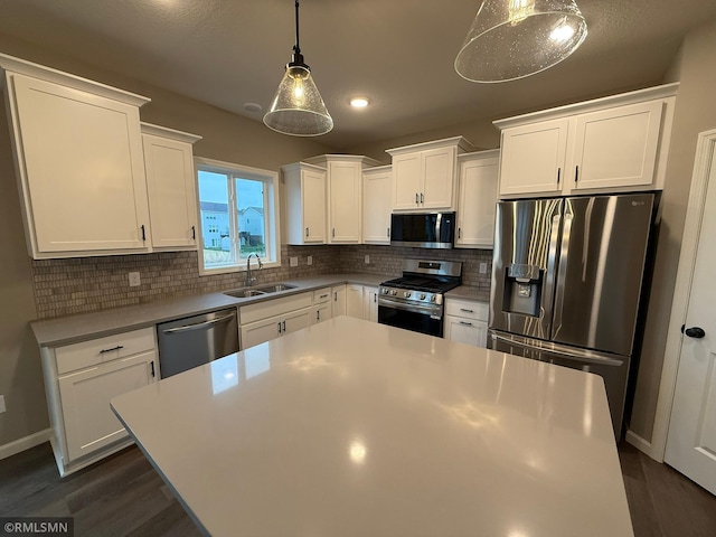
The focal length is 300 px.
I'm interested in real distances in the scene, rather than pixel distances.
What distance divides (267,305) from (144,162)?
4.77ft

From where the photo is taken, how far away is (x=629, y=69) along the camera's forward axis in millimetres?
2178

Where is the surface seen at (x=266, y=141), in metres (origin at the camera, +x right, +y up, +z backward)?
(-1.01, 1.40, -3.33)

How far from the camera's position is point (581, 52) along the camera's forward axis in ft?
6.41

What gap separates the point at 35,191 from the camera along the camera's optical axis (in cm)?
172

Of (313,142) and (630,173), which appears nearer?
(630,173)

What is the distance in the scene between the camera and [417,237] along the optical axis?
10.6 ft

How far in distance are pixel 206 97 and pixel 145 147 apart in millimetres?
785

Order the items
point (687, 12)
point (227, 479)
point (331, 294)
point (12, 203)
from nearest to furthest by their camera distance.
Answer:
1. point (227, 479)
2. point (687, 12)
3. point (12, 203)
4. point (331, 294)

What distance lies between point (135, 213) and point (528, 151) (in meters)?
2.91

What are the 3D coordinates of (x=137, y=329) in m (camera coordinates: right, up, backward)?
(-1.44, -0.40, -1.97)

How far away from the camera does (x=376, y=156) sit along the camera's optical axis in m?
3.96

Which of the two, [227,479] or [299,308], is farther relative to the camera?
[299,308]

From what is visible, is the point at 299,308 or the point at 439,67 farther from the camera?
the point at 299,308

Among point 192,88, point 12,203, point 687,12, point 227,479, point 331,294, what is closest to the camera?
point 227,479

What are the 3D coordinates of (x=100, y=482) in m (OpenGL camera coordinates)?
(-1.54, -1.28, -1.80)

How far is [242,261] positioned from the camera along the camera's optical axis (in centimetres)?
332

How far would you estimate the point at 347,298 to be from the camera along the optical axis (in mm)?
3652

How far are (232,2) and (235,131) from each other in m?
1.59

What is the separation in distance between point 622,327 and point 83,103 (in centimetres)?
365

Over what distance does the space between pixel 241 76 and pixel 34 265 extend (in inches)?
75.9

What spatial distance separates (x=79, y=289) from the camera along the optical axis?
84.9 inches

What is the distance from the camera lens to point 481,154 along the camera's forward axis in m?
2.85
